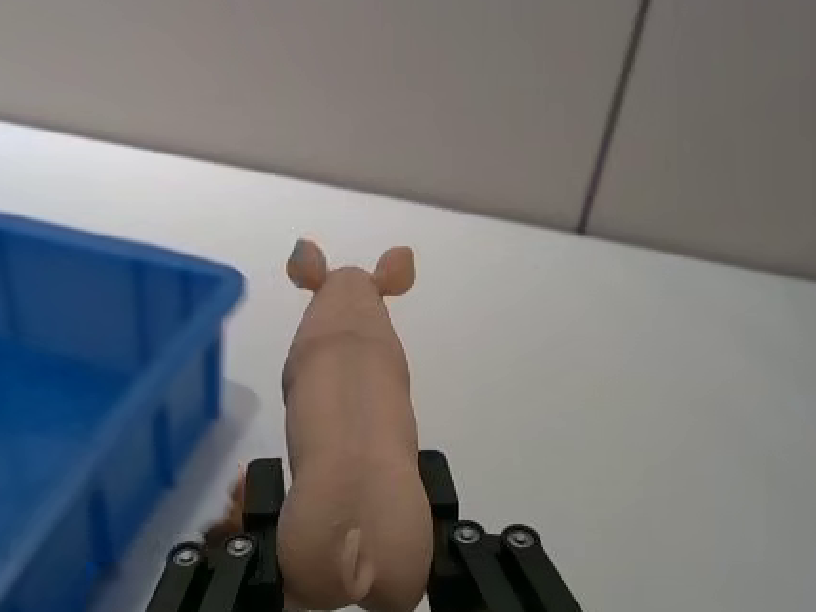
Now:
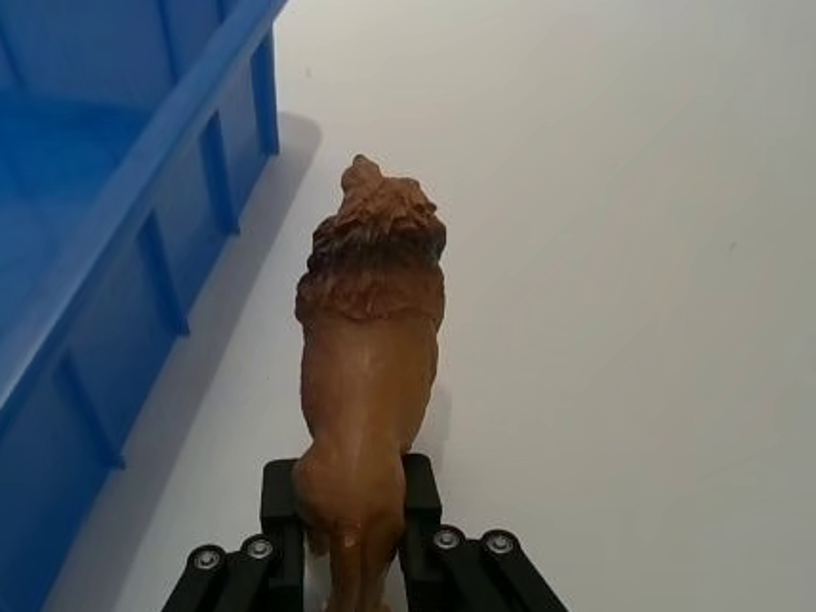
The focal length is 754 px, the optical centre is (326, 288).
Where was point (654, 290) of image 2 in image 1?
hidden
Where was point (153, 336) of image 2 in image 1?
[88, 578]
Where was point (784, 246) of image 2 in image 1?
[624, 535]
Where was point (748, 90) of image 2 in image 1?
[614, 391]
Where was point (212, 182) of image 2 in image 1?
[156, 447]
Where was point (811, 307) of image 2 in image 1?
[638, 593]
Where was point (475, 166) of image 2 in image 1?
hidden
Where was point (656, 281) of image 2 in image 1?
hidden
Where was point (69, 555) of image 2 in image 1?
out of view
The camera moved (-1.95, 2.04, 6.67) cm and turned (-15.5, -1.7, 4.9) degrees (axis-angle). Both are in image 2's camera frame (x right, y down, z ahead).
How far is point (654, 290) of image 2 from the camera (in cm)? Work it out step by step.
In image 1: hidden, so can't triangulate
Depth: about 24.9 cm
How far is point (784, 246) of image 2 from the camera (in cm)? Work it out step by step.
In image 1: (624, 535)
Lens distortion: small
Without the rotation = (624, 535) rotated by (15.5, 1.7, -4.9) degrees = (647, 299)
Shift in x = 647 - 784 = -137 px
Pixels from centre = 647 - 326 = 321 px
Depth = (focal length * move right - pixels from centre * move ahead) / shift = (754 * (-1.95) - 321 * 6.67) / (-137) = (-1470.3 - 2141.07) / (-137) = -3611.37 / (-137) = 26.4 cm
